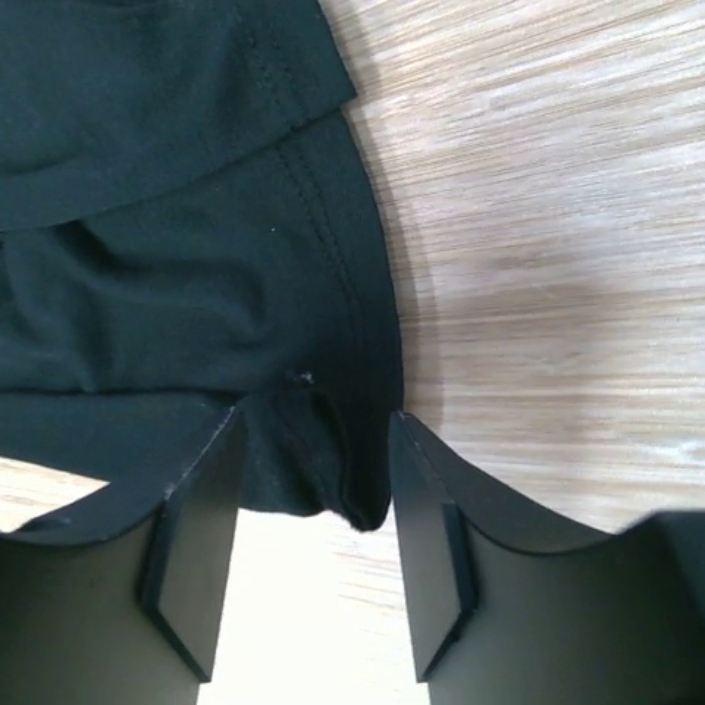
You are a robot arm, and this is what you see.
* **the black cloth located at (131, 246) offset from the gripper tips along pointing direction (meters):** 0.07
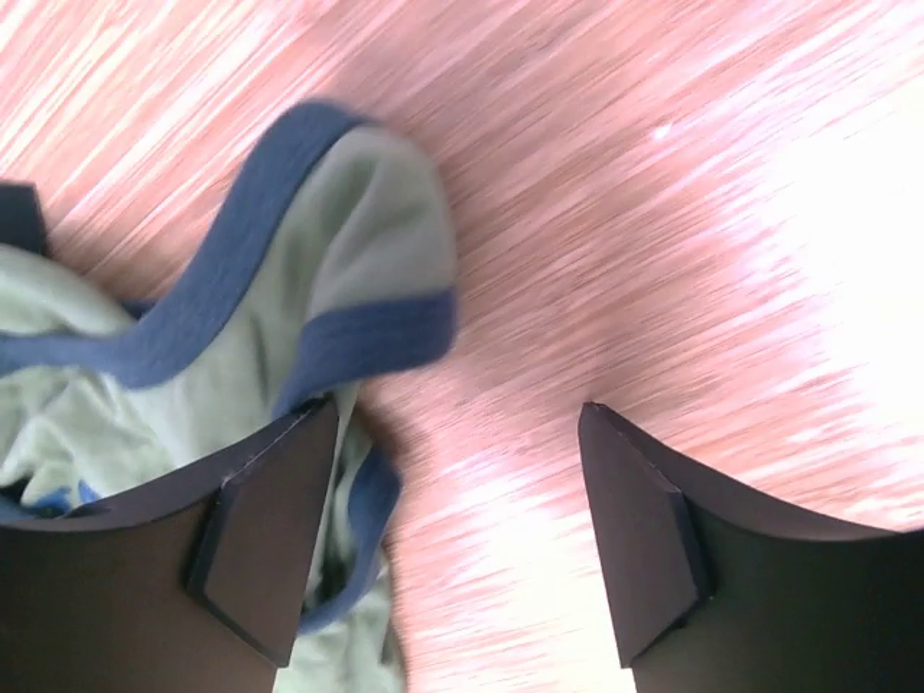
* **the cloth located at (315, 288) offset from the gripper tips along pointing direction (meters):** 0.02
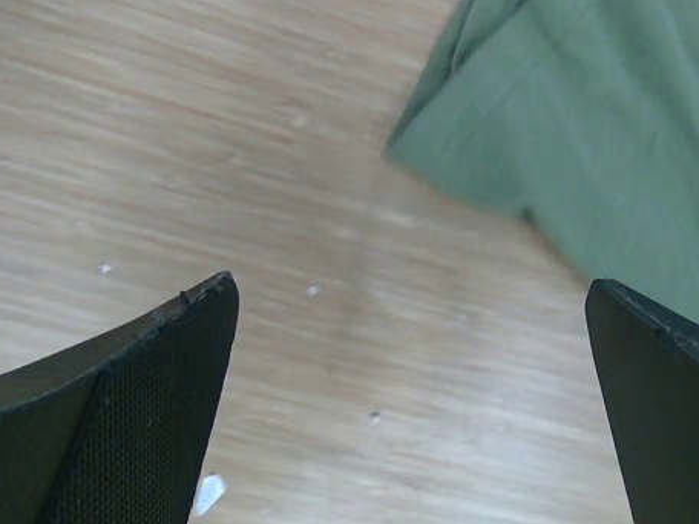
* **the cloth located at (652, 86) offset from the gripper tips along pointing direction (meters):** 0.15
